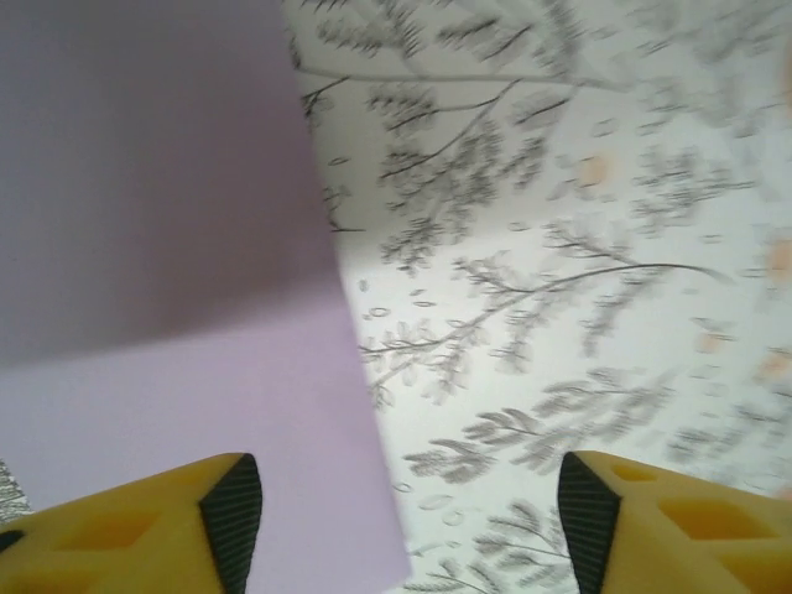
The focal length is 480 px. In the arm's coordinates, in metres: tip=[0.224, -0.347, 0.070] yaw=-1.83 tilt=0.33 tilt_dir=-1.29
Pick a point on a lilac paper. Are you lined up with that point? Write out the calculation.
Lilac paper: pixel (175, 316)
Where the gripper would land: (354, 359)
Error right in the image ≈ -0.049 m
Error up in the image ≈ 0.019 m
Image right, in the arm's axes = (cos(yaw), sin(yaw)) = (cos(-1.83), sin(-1.83)) = (-0.256, -0.967)
Image up, in the arm's axes = (-sin(yaw), cos(yaw)) = (0.967, -0.256)
Move = error right × image right + error up × image up = -0.049 × (-0.256, -0.967) + 0.019 × (0.967, -0.256) = (0.031, 0.043) m
Target = tip + move = (0.224, -0.347) + (0.031, 0.043) = (0.255, -0.304) m
Length of the move = √(0.031² + 0.043²) = 0.053 m
Lined up (within 0.02 m)? 0.053 ≥ 0.02, so no
